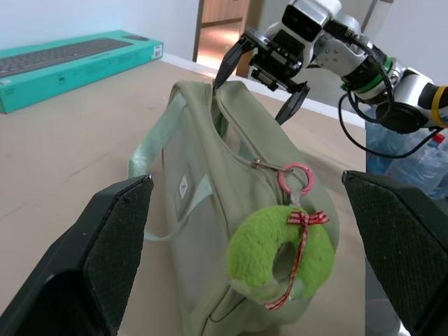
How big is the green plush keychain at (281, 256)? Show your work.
Actual size: about 5.3 cm
Edge pixels: (281, 206), (281, 306)
Size in pixels = 306 - 206 = 100 px
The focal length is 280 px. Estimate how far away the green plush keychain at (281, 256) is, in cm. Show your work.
Depth = focal length * actual size / size in pixels = 280 * 5.3 / 100 = 14.8 cm
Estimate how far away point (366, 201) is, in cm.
8.8
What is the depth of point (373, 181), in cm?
8.6
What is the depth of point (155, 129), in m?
0.29
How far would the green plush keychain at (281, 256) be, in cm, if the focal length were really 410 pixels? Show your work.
Depth = focal length * actual size / size in pixels = 410 * 5.3 / 100 = 21.7 cm
